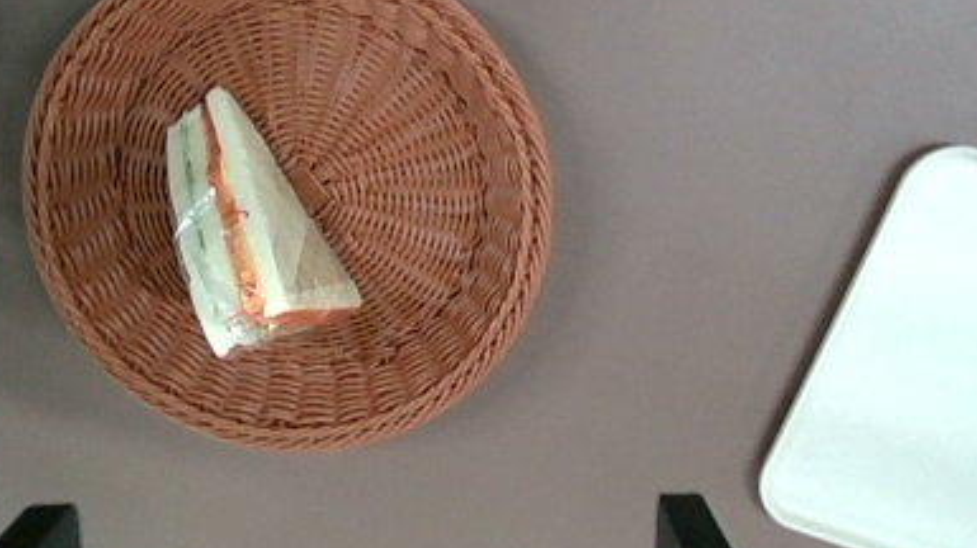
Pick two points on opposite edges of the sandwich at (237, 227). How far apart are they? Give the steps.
Real span ≈ 7.5 cm
Endpoints: (181, 263), (295, 191)
Span in the image = √((295 - 181)² + (263 - 191)²) = 135 px
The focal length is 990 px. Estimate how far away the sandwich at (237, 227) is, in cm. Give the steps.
Distance = focal length × real span / span in the image = 990 × 7.5 / 135 = 55.0 cm
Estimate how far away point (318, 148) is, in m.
0.567
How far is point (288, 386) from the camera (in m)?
0.597
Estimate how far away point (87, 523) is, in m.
0.656
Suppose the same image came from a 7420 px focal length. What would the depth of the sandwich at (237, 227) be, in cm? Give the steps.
Distance = focal length × real span / span in the image = 7420 × 7.5 / 135 = 412.2 cm
